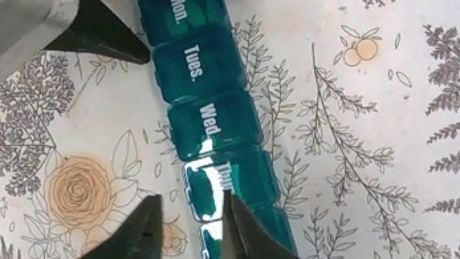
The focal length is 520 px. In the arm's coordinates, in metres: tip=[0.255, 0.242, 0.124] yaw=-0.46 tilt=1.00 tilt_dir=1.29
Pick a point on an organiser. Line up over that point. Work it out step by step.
Organiser: at (215, 128)
Spot straight below the gripper: (209, 205)
Error right in the picture ≈ -0.015 m
Error up in the picture ≈ 0.034 m
Picture right, in the arm's axes = (cos(yaw), sin(yaw)) = (cos(-0.46), sin(-0.46)) = (0.896, -0.444)
Picture up, in the arm's axes = (-sin(yaw), cos(yaw)) = (0.444, 0.896)
Move = error right · picture right + error up · picture up = -0.015 · (0.896, -0.444) + 0.034 · (0.444, 0.896) = (0.002, 0.037) m
Goal = tip + move = (0.255, 0.242) + (0.002, 0.037) = (0.257, 0.279) m
Length of the move = √(0.002² + 0.037²) = 0.037 m
Lined up before moving (within 0.02 m)? 0.037 ≥ 0.02, so no
